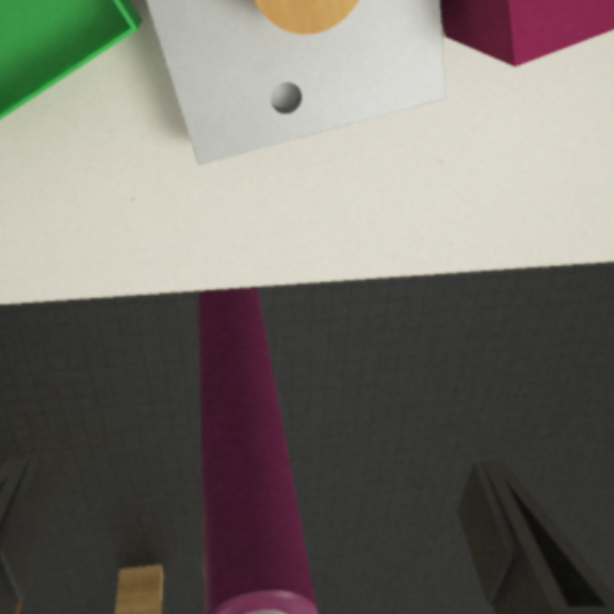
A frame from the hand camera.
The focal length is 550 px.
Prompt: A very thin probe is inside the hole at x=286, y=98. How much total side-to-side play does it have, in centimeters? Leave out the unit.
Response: 1.3

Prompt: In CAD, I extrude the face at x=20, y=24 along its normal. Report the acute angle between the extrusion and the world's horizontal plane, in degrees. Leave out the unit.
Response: 90

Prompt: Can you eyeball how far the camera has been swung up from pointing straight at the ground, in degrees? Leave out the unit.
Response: 37

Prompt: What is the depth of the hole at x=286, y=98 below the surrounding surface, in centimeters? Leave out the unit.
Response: 0.9

